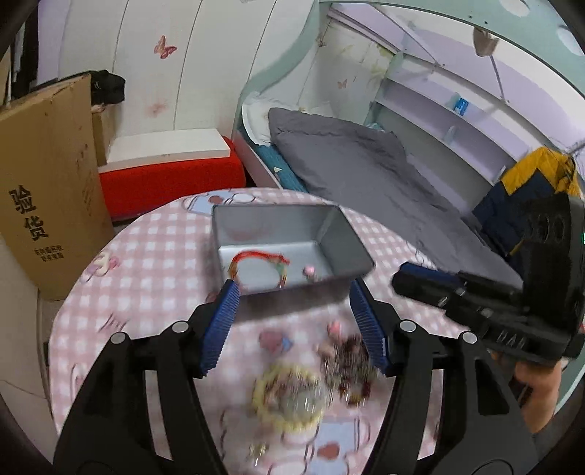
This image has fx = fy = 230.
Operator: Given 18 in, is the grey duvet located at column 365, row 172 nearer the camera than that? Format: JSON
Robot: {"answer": false}
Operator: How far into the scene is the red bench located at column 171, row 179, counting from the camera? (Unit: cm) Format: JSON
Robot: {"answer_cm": 93.3}
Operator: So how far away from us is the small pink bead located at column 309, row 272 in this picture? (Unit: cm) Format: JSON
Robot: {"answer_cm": 25.8}
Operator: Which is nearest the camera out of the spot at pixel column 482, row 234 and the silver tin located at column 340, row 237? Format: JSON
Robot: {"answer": "silver tin located at column 340, row 237"}
